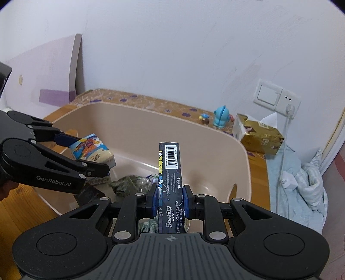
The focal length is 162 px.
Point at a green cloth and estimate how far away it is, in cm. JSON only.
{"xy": [129, 184], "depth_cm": 26.1}
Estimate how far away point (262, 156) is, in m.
0.405
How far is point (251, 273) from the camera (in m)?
0.035
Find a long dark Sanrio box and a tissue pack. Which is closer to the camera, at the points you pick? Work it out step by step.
Long dark Sanrio box: pixel (170, 172), depth ~ 14.3 cm
Tissue pack: pixel (92, 149), depth ~ 20.5 cm
Compare the depths: 14.3 < 20.5
Answer: long dark Sanrio box
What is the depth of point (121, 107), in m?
0.276
